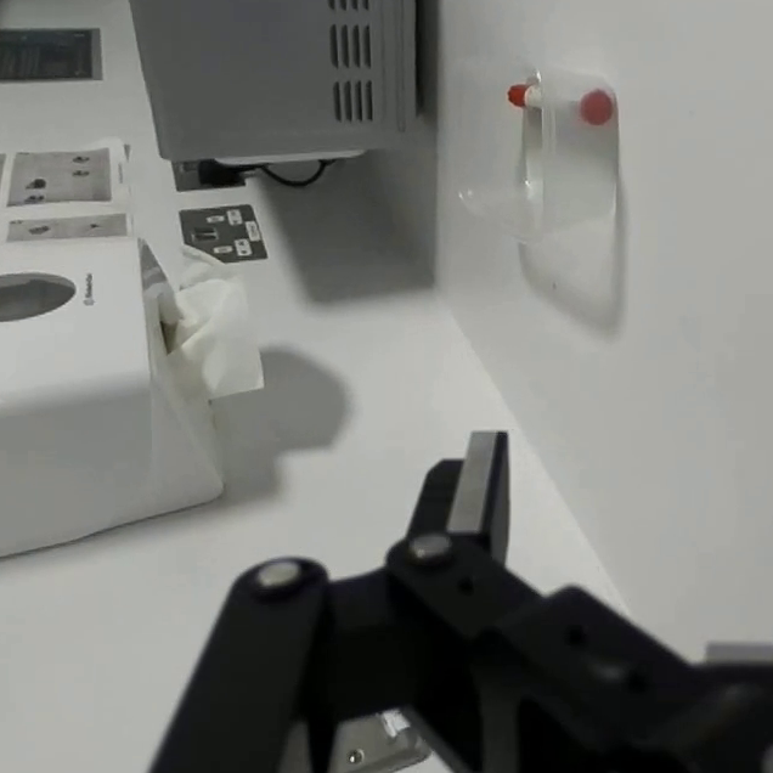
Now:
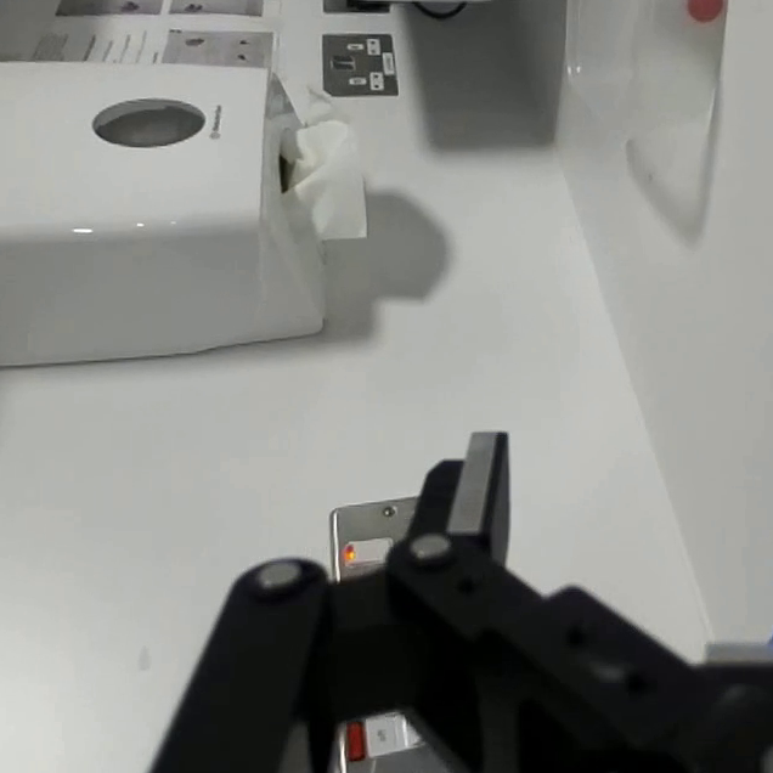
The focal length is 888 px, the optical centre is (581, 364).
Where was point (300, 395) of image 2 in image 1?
[207, 565]
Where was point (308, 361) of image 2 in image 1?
[210, 528]
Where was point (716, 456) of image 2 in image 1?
[673, 540]
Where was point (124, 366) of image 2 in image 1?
out of view
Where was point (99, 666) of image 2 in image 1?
out of view
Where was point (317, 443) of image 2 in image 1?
hidden
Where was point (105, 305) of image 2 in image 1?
out of view
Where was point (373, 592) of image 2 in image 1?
on the gripper
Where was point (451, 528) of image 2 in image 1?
on the gripper
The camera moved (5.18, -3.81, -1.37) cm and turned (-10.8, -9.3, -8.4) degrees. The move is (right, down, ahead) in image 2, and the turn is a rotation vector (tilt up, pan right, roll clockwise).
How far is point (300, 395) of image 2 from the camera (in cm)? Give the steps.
Match in image 1: (207, 565)
Lens distortion: small
With the camera's turn undone = (207, 565) rotated by (10.8, 9.3, 8.4) degrees = (361, 346)
Shift in x = 361 - 300 = 61 px
Pixels from centre = 361 - 581 = -220 px
Depth = (focal length * move right - pixels from centre * move ahead) / shift = (888 * 5.18 - (-220) * (-1.37)) / 61 = (4599.84 - 301.4) / 61 = 4298.44 / 61 = 70.5 cm
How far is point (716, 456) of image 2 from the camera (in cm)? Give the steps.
Match in image 1: (673, 540)
Lens distortion: small
With the camera's turn undone = (673, 540) rotated by (10.8, 9.3, 8.4) degrees = (804, 395)
Shift in x = 804 - 716 = 88 px
Pixels from centre = 804 - 581 = 223 px
Depth = (focal length * move right - pixels from centre * move ahead) / shift = (888 * 5.18 - 223 * (-1.37)) / 88 = (4599.84 - (-305.51)) / 88 = 4905.35 / 88 = 55.7 cm
